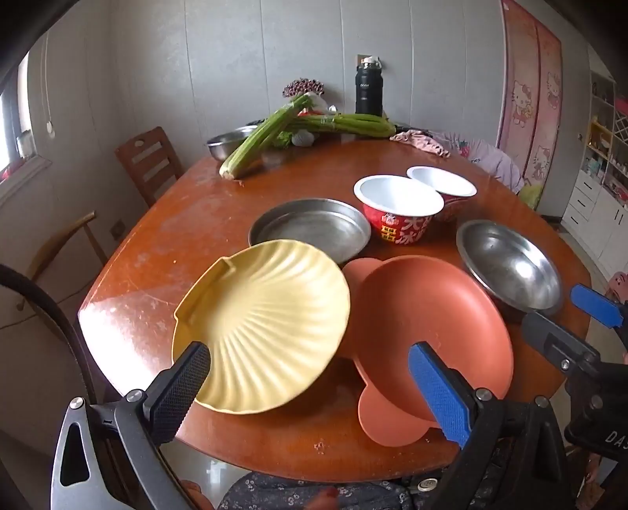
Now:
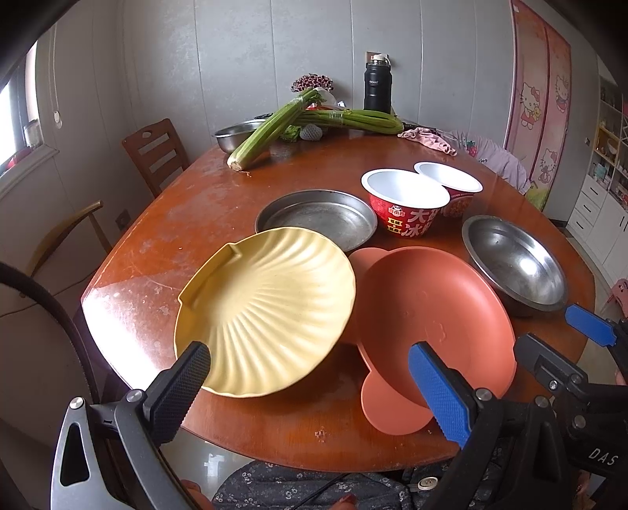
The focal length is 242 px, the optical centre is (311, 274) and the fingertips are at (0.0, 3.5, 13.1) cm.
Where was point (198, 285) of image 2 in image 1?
[194, 301]
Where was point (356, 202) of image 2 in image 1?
[350, 210]
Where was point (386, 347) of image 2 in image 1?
[381, 359]
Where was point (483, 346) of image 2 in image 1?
[480, 353]
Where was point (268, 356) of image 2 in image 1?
[266, 372]
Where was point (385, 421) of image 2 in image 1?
[383, 433]
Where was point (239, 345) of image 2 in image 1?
[237, 362]
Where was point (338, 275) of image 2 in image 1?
[332, 288]
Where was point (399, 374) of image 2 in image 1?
[396, 386]
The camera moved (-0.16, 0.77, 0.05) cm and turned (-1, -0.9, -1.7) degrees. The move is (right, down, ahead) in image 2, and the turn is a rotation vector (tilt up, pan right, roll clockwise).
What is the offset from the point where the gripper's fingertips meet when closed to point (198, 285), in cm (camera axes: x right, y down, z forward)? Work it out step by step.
Same point in image 1: (194, 301)
Lens distortion: small
Without the rotation = (194, 301) rotated by (1, 0.9, 1.7) degrees = (198, 293)
Parallax in y = 293 - 285 = 8 px, too small to triangulate
Depth ~ 20.3 cm
Right of the camera ~ -10.3 cm
Down from the camera ~ 1.0 cm
Offset = (right, down, depth) - fingertips = (-10.3, 1.0, 20.3) - (0.0, 3.5, 13.1) = (-10.3, -2.5, 7.2) cm
Between the fingers? no
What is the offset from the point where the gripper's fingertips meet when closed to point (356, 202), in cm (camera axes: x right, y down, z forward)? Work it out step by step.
Same point in image 1: (350, 210)
Lens distortion: small
Without the rotation = (350, 210) rotated by (1, 0.9, 1.7) degrees = (356, 207)
Parallax in y = 207 - 202 = 5 px, too small to triangulate
Depth ~ 29.4 cm
Right of the camera ~ 5.8 cm
Down from the camera ~ -9.2 cm
Offset = (right, down, depth) - fingertips = (5.8, -9.2, 29.4) - (0.0, 3.5, 13.1) = (5.8, -12.7, 16.3) cm
Between the fingers? no
